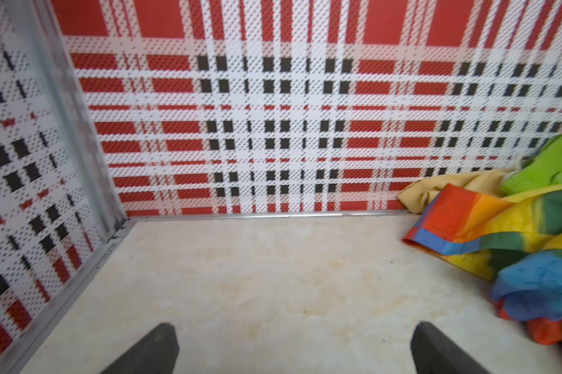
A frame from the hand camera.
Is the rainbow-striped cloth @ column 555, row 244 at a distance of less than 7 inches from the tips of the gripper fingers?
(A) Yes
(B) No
(B)
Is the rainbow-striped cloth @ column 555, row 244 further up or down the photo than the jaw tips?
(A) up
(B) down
(A)
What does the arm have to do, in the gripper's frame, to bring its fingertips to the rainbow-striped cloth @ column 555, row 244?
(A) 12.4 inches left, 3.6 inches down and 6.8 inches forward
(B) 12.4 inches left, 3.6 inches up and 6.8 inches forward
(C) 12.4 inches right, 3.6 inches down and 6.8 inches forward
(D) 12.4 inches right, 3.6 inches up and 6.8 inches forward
(C)
